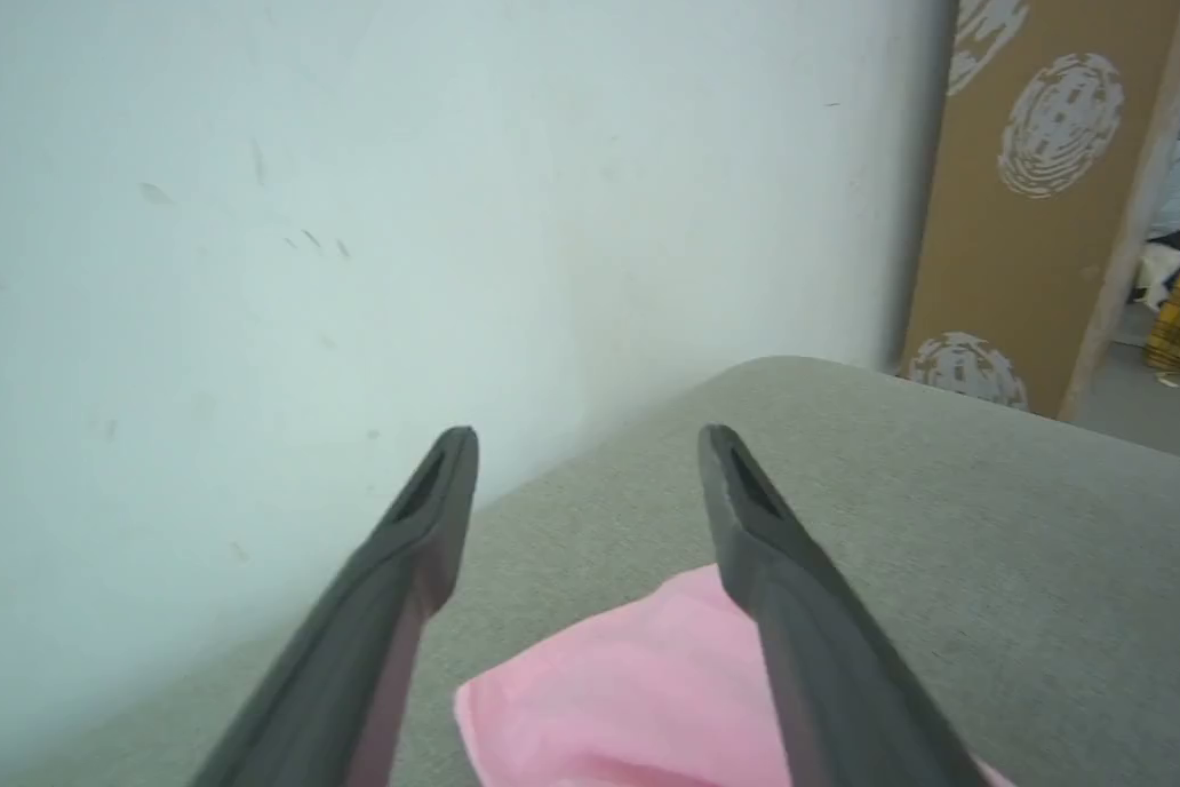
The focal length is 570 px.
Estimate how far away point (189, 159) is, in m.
0.342
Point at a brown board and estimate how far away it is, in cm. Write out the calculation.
Pixel: (1035, 191)
Opposite edges: (940, 137), (1154, 195)
Apparent size = √((1154 - 940)² + (195 - 137)²) = 222 px
Actual size ≈ 28.5 cm
Distance from the camera = focal length · actual size / apparent size = 570 · 28.5 / 222 = 73.2 cm
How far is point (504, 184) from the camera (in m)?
0.482
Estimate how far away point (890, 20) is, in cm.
75.5
